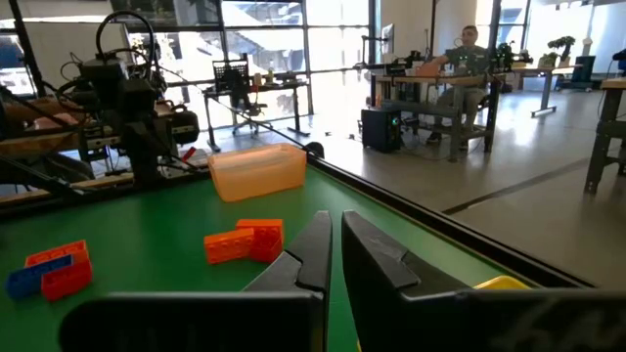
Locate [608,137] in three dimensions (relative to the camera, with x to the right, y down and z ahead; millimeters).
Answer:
(2204, -275, 2342)

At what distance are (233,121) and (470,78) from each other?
122.77 inches

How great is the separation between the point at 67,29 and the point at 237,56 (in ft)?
7.725

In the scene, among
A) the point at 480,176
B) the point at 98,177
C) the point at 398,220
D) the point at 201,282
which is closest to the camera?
the point at 201,282

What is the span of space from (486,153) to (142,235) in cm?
383.5

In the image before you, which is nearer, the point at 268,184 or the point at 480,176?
the point at 268,184

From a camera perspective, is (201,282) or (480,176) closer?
(201,282)

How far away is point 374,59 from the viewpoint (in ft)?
15.520

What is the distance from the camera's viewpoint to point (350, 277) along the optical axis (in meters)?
0.090

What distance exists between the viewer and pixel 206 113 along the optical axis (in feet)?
14.174

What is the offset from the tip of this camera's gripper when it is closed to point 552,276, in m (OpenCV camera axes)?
(0.247, 0.090, 0.229)

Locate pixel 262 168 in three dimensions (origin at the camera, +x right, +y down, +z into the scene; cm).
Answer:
(-9.2, -1.1, 60.3)

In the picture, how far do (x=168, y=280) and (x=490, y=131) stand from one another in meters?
3.888

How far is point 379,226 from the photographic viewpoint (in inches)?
18.86

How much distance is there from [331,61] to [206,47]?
1.872 meters

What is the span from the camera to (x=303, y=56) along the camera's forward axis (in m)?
4.876

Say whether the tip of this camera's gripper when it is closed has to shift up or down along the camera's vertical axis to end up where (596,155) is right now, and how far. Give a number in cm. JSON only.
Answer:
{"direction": "up", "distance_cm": 16.1}

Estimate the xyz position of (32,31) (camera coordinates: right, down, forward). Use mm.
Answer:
(-1905, -976, 2167)

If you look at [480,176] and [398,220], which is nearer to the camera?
[398,220]

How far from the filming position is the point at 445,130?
351.1 cm

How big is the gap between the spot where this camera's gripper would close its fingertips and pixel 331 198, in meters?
0.476

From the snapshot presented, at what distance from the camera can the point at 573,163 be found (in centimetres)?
310.9

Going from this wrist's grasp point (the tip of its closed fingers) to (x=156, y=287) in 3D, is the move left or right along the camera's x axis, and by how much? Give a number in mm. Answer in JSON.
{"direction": "left", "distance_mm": 191}

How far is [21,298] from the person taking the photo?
1.205 feet

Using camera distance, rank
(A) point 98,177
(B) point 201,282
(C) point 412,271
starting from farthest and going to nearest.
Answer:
1. (A) point 98,177
2. (B) point 201,282
3. (C) point 412,271

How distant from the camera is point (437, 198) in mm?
2631

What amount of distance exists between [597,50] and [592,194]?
357.0 centimetres
